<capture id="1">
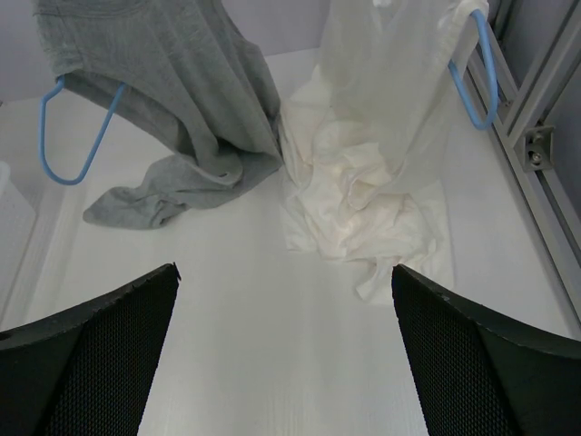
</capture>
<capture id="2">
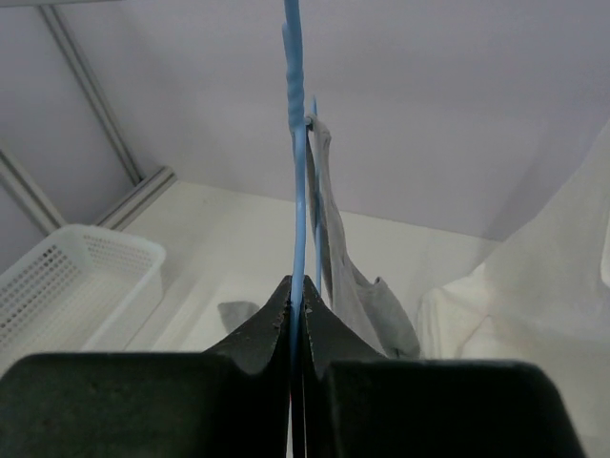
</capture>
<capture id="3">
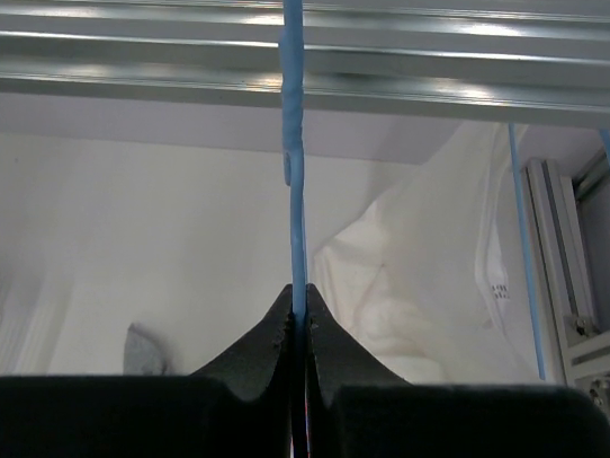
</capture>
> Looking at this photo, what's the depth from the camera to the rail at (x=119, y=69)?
6.6 in
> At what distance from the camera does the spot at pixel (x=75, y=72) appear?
6.6 in
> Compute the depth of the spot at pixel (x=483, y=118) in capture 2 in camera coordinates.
21.7 in
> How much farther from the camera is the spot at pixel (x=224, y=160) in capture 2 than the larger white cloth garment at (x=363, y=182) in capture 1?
15.9 in
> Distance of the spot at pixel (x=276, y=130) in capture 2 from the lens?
28.5 in
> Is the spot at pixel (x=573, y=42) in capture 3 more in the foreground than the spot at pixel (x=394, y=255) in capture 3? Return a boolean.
true
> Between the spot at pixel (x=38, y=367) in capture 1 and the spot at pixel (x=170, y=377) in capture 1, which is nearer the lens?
the spot at pixel (x=38, y=367) in capture 1
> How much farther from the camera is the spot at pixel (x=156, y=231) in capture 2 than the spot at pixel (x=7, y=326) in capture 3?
8.1 in
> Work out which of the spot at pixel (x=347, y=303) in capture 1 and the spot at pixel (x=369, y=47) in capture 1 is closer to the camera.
the spot at pixel (x=369, y=47) in capture 1
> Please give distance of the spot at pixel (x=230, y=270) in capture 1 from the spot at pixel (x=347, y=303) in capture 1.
6.7 in
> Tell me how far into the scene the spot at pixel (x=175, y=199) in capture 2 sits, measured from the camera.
35.7 in
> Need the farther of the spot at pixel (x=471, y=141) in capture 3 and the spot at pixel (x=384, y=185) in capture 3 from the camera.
the spot at pixel (x=384, y=185) in capture 3
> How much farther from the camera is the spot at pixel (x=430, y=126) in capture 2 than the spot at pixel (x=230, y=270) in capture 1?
3.3 in
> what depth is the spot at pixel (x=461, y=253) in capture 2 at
26.7 in
